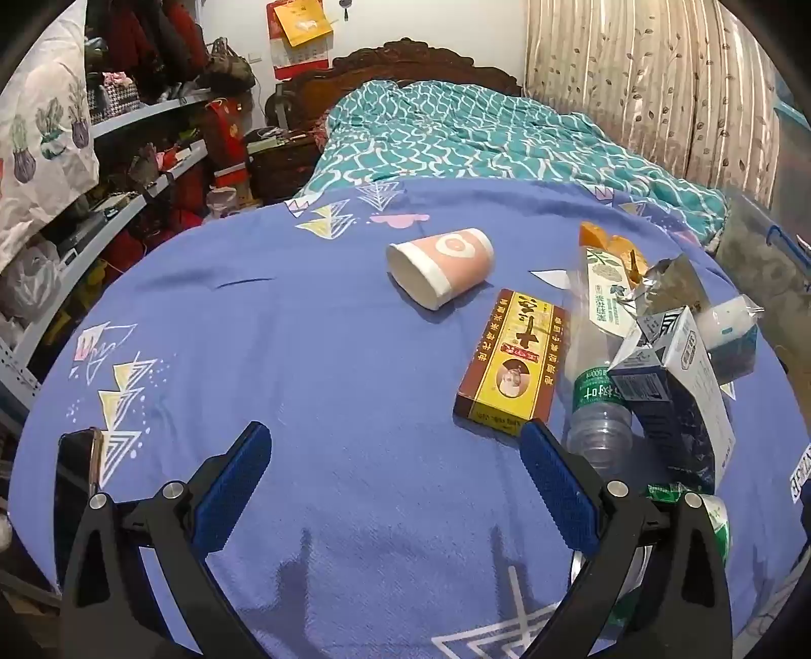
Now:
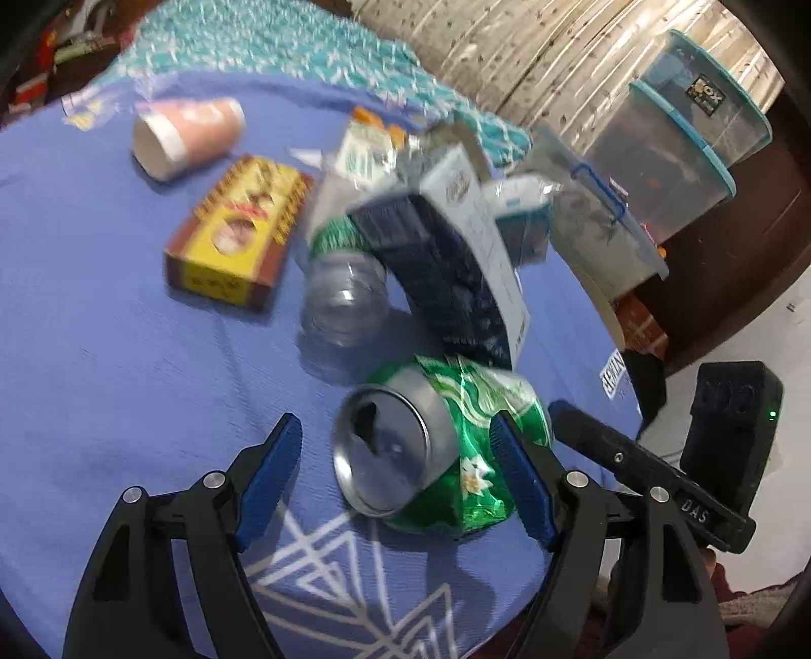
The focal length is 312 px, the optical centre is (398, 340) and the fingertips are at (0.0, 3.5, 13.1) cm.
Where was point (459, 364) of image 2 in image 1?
[678, 490]
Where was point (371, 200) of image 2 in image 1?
[626, 366]
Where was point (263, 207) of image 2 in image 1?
[531, 348]
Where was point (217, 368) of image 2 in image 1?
[496, 486]
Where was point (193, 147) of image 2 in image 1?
[455, 281]
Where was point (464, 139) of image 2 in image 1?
[688, 277]
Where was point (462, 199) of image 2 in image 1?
[691, 360]
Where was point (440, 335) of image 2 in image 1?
[666, 464]
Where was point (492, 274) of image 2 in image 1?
[709, 417]
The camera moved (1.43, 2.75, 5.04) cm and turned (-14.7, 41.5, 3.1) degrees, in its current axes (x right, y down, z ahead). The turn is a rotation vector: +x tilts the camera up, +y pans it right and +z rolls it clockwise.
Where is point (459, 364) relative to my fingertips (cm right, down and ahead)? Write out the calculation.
In image 1: (678, 490)
Lens distortion: too large to triangulate
Estimated depth ≈ 14.2 cm
Right of the camera = (x - centre x) * depth / focal length = (459 - 398) * 14.2 / 312 = 2.8 cm
Down from the camera = (y - centre y) * depth / focal length = (364 - 340) * 14.2 / 312 = 1.1 cm
Offset = (right, down, depth) - fingertips = (2.8, 1.1, 14.2) - (0.0, 3.5, 13.1) = (2.8, -2.4, 1.1) cm
Would closing now pinch that exact spot? no
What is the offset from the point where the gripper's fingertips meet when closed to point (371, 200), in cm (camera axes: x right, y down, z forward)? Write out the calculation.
In image 1: (626, 366)
Lens distortion: too large to triangulate
Estimated depth ≈ 11.9 cm
Right of the camera ≈ -1.1 cm
Down from the camera ≈ -5.8 cm
Offset = (right, down, depth) - fingertips = (-1.1, -5.8, 11.9) - (0.0, 3.5, 13.1) = (-1.1, -9.3, -1.2) cm
Would closing now pinch that exact spot? no
